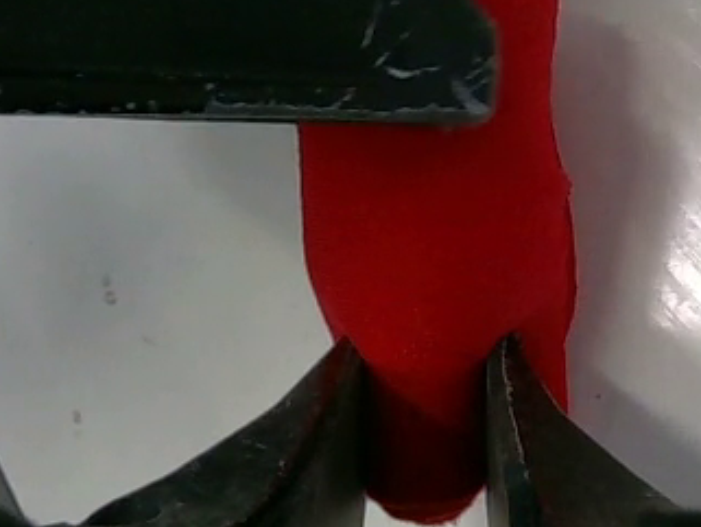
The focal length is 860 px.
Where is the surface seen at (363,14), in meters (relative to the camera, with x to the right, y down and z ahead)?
(0.002, -0.029, 0.101)

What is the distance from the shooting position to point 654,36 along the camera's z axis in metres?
0.139

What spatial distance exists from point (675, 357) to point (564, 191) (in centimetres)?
3.6

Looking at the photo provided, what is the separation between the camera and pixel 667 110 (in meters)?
0.138

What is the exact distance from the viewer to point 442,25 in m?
0.103

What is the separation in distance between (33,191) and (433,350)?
18.4cm

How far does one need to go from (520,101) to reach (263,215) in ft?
0.307

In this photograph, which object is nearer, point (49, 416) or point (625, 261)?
point (625, 261)

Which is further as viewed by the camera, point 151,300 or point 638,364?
point 151,300

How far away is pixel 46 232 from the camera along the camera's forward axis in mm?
266

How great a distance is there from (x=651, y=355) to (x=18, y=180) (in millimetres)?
207

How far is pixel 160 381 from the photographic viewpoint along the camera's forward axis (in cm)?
23.3

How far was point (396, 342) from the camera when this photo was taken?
12.5 centimetres

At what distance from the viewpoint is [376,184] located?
125mm

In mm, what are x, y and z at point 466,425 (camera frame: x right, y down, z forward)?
(17, 24, 126)

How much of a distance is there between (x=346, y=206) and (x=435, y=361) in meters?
0.026

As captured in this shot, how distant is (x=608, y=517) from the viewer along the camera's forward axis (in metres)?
0.072

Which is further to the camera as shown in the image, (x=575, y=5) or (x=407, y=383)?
(x=575, y=5)

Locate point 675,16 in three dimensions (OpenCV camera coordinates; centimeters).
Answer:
(5.4, -4.1, 13.6)

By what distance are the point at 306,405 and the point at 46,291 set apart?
0.179 m

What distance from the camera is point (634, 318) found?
144 mm

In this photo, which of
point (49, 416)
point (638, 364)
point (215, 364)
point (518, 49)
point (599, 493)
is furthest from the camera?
point (49, 416)

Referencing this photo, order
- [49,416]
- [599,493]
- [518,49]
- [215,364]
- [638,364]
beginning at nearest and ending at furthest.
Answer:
[599,493]
[518,49]
[638,364]
[215,364]
[49,416]
